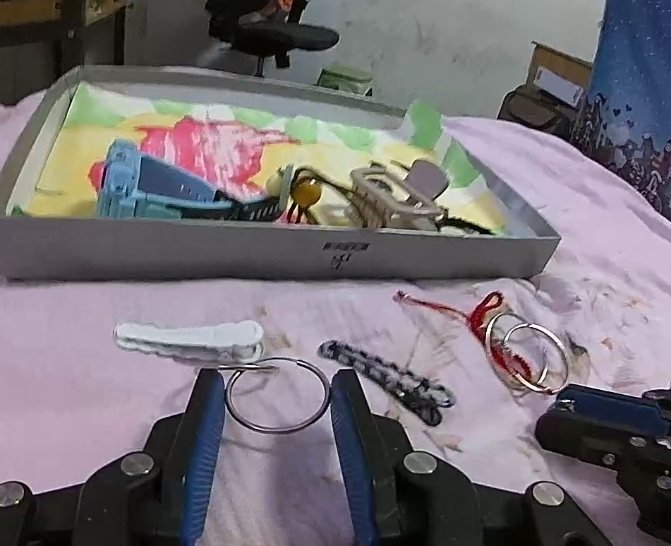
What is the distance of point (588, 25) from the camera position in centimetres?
238.6

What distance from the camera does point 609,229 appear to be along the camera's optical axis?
0.427 m

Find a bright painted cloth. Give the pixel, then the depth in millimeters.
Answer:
(214, 140), 314 millimeters

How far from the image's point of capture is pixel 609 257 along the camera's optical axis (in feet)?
1.203

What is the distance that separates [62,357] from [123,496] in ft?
0.310

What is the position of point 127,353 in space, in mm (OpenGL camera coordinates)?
(-76, -30, -145)

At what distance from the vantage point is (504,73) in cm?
246.0

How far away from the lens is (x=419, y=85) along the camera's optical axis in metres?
2.354

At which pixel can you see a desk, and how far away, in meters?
[30, 27], 0.674 meters

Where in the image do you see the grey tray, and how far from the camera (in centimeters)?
(270, 257), 19.7 centimeters

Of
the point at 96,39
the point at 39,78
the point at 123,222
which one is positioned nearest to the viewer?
the point at 123,222

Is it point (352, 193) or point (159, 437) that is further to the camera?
point (352, 193)

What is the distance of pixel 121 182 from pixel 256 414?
4.67 inches

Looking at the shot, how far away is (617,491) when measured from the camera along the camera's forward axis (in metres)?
0.146

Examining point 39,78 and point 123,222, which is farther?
point 39,78

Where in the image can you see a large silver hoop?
[279, 395]

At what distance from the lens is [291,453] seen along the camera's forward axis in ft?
0.396

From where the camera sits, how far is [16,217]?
0.140 metres

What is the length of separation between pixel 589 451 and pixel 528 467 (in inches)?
1.21

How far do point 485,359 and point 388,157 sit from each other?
9.66 inches

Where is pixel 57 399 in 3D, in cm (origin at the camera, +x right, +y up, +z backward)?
(-9.0, -4.2, -11.7)

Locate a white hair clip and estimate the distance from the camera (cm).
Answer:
[189,340], 15.5 cm

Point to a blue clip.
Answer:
(150,186)
